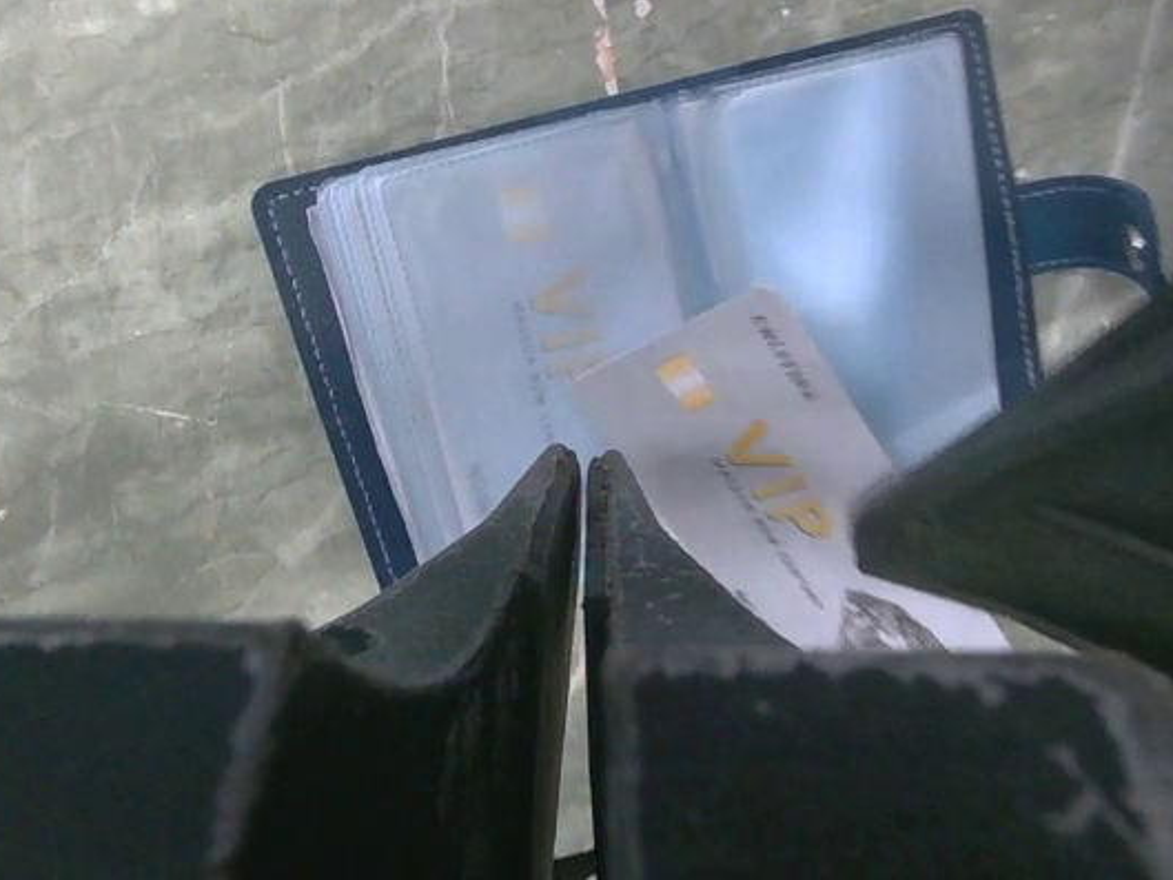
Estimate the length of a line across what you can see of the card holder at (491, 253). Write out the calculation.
True size ≈ 19.4 cm
Edge pixels: (312, 391), (1134, 187)
Size in the image = √((1134 - 312)² + (391 - 187)²) = 847 px
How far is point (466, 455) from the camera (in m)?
0.206
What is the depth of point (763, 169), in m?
0.206
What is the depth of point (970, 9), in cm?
20.9
